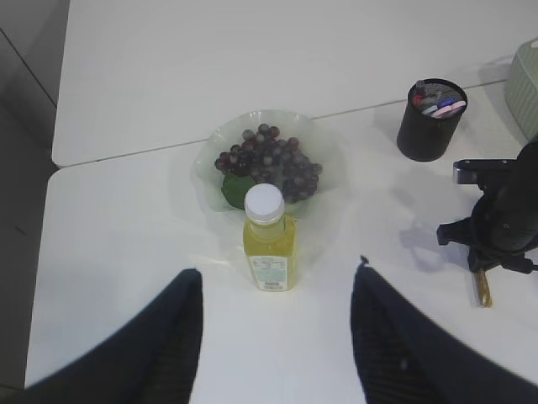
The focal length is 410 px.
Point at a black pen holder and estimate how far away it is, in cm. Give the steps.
Pixel: (431, 120)
Edges: (406, 108), (454, 131)
Span in pixels = √((454 − 406)² + (131 − 108)²) = 53 px
Actual span ≈ 8.1 cm
Distance = focal length × actual span / span in pixels = 410 × 8.1 / 53 = 62.7 cm
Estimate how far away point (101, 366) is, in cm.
7.2
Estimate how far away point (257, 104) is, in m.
0.77
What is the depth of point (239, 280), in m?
0.59
